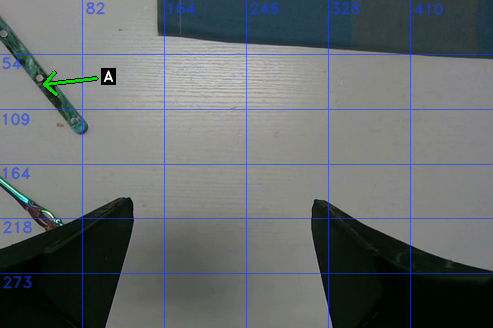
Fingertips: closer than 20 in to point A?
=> yes
